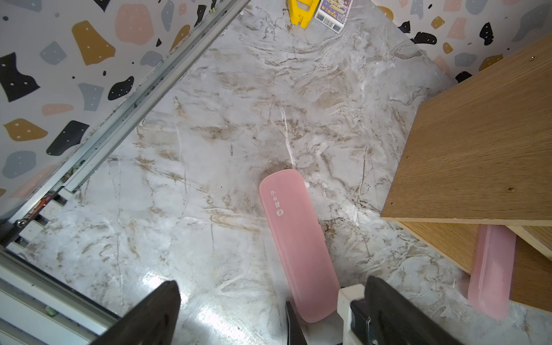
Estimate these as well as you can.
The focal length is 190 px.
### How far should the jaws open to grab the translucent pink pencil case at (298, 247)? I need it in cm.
7.3 centimetres

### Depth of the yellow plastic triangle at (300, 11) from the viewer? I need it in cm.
36.2 centimetres

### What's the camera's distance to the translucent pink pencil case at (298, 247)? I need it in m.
0.291 metres

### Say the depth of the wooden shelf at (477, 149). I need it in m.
0.261 metres

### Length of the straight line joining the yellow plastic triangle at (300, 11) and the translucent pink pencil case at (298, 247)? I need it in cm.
39.7 centimetres

